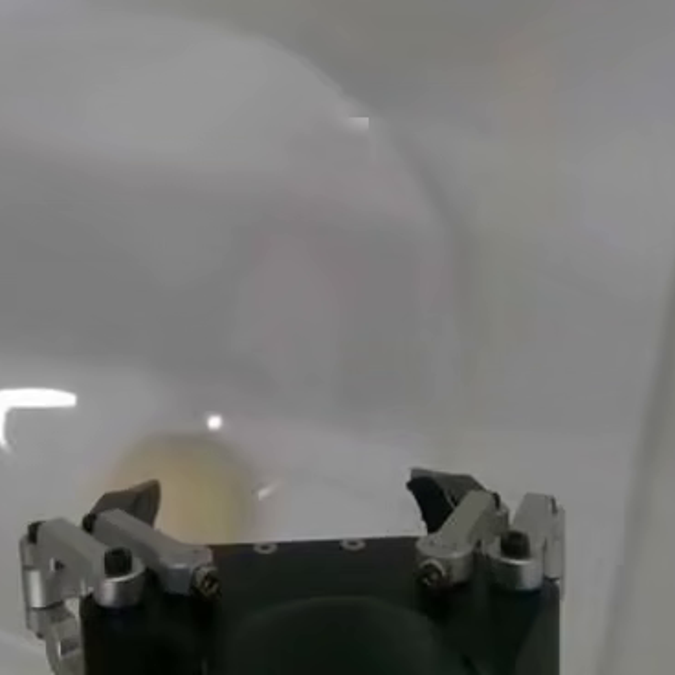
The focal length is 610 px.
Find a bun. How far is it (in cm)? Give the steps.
Position in the image: (188, 481)
Opposite edges: (137, 444), (248, 528)
Apparent span = √((248 − 137)² + (528 − 444)²) = 139 px
Actual span ≈ 7.5 cm
Distance from the camera = focal length × actual span / apparent span = 610 × 7.5 / 139 = 32.9 cm
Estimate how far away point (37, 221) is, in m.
0.30
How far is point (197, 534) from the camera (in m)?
0.32
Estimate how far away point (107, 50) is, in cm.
30.3
